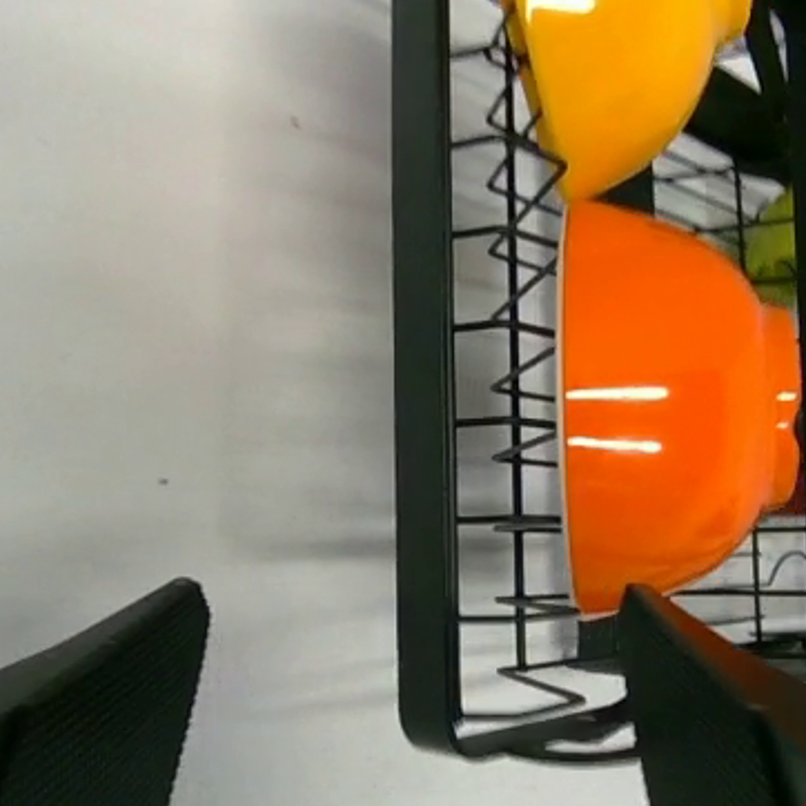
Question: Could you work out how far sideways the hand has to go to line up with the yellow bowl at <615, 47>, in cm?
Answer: Right: 4.5 centimeters.

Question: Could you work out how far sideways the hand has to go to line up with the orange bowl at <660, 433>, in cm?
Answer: Right: 5.5 centimeters.

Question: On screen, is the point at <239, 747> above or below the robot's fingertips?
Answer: Below.

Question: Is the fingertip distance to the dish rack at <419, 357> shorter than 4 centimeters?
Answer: No.

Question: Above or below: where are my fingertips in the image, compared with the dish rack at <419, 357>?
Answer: Below.

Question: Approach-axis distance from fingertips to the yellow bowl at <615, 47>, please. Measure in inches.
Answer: 5.3 inches.

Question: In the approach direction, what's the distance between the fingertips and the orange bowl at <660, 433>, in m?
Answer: 0.060 meters.

